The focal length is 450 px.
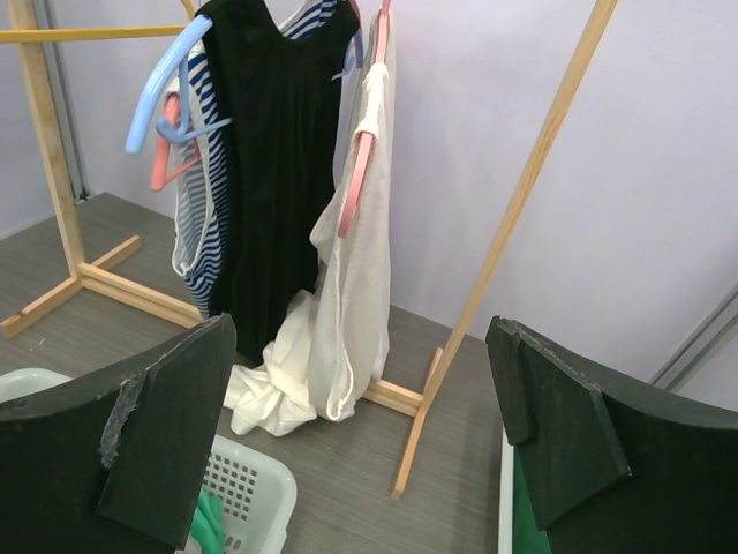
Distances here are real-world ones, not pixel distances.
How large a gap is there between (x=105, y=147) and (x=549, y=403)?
3.391 feet

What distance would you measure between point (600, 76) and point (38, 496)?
66.7 cm

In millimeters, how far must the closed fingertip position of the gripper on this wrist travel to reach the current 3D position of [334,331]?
278

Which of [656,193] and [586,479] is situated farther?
[656,193]

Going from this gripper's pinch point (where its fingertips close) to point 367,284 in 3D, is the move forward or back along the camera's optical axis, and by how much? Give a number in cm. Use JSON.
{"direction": "forward", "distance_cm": 25.4}

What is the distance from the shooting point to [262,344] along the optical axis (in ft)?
1.951

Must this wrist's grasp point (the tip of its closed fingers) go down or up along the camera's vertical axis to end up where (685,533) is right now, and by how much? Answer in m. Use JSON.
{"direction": "down", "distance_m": 0.019}

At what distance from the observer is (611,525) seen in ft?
0.258

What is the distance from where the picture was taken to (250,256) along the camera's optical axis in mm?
486

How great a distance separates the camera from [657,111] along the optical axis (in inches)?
22.17

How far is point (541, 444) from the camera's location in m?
0.107

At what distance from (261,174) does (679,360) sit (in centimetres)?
69.5

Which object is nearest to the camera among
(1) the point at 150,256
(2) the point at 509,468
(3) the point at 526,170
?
(3) the point at 526,170

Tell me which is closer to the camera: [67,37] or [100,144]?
[67,37]

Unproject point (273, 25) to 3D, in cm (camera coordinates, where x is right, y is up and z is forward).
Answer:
(-8.0, 20.8, 37.2)

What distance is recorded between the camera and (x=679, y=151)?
57.8 centimetres

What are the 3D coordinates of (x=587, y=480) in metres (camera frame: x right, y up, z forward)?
(0.041, -0.039, 0.085)

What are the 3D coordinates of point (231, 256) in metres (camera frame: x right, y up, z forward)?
(-0.145, 0.020, 0.469)

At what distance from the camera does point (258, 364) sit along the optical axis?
24.71 inches

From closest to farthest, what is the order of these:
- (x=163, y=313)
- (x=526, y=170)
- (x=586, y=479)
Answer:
(x=586, y=479) < (x=526, y=170) < (x=163, y=313)

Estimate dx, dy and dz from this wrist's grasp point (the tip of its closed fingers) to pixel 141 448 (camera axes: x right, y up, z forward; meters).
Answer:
(-0.043, -0.016, -0.061)

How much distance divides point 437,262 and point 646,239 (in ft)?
1.041

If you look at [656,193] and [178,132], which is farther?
[656,193]

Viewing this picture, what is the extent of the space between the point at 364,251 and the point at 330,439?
0.340 meters

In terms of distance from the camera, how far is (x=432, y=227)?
0.756 m

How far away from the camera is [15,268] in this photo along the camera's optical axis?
29.32 inches

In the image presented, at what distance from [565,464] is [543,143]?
1.205ft
